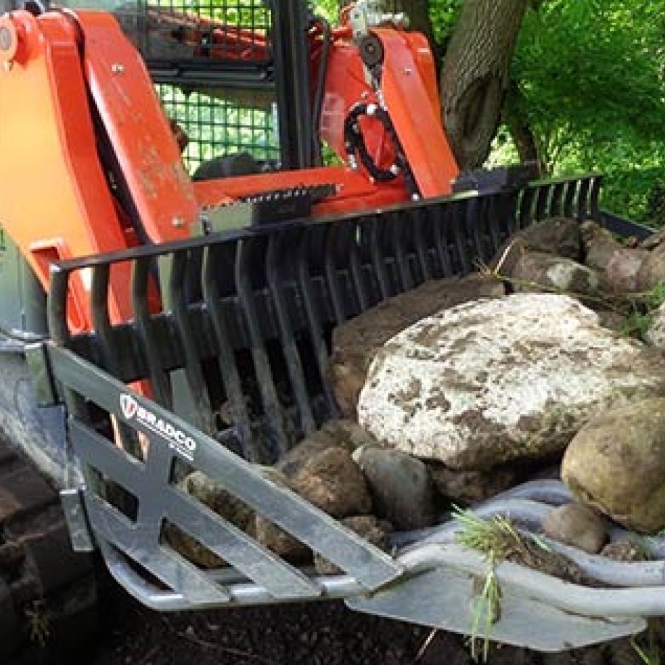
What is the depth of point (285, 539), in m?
2.37
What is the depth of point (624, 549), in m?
2.00
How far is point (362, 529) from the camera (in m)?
2.27
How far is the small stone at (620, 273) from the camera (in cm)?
334.2
